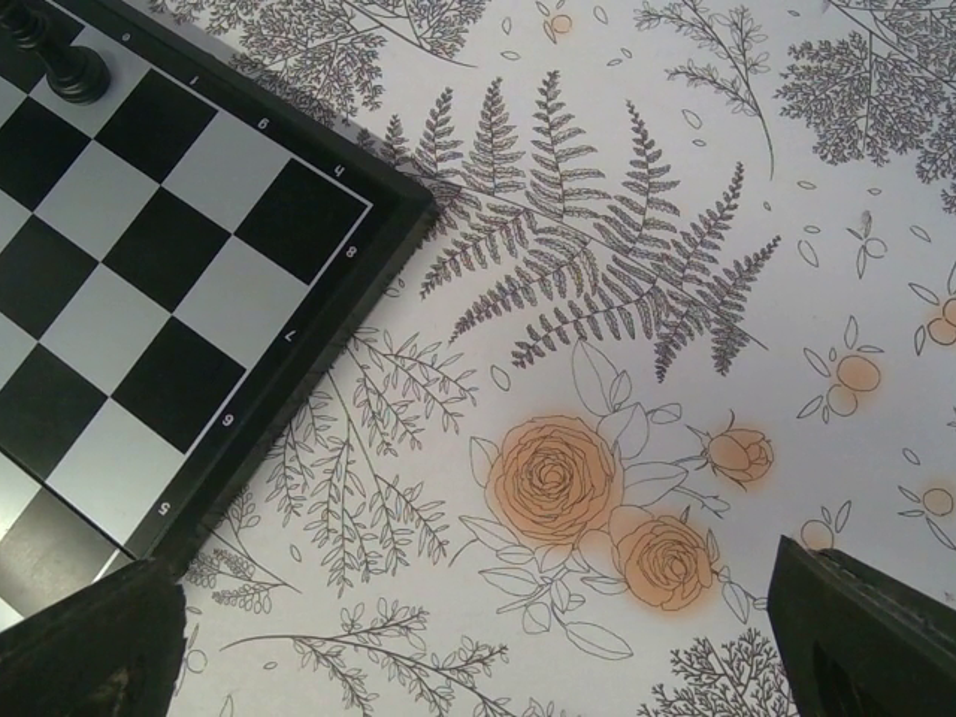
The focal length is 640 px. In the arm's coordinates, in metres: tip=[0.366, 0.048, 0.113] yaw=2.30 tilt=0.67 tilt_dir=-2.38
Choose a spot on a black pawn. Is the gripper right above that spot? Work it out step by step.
Black pawn: at (75, 63)
Spot straight below the gripper: (504, 552)
Error right in the image: about -0.139 m
Error up in the image: about 0.158 m
Image right, in the arm's axes = (cos(yaw), sin(yaw)) = (cos(2.30), sin(2.30)) = (-0.666, 0.746)
Image up, in the arm's axes = (-sin(yaw), cos(yaw)) = (-0.746, -0.666)
Move = error right * image right + error up * image up = -0.139 * (-0.666, 0.746) + 0.158 * (-0.746, -0.666) = (-0.025, -0.209) m
New position = tip + move = (0.366, 0.048) + (-0.025, -0.209) = (0.341, -0.161) m
Length of the move = sqrt((-0.025)^2 + (-0.209)^2) = 0.210 m
Lined up (within 0.02 m)? 0.210 >= 0.02, so no
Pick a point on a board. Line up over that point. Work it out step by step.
Board: at (123, 254)
Spot straight below the gripper: (504, 552)
Error right in the image: about -0.121 m
Error up in the image: about 0.094 m
Image right, in the arm's axes = (cos(yaw), sin(yaw)) = (cos(2.30), sin(2.30)) = (-0.666, 0.746)
Image up, in the arm's axes = (-sin(yaw), cos(yaw)) = (-0.746, -0.666)
Move = error right * image right + error up * image up = -0.121 * (-0.666, 0.746) + 0.094 * (-0.746, -0.666) = (0.010, -0.153) m
New position = tip + move = (0.366, 0.048) + (0.010, -0.153) = (0.376, -0.105) m
Length of the move = sqrt(0.010^2 + (-0.153)^2) = 0.153 m
Lined up before the move (within 0.02 m)? 0.153 >= 0.02, so no
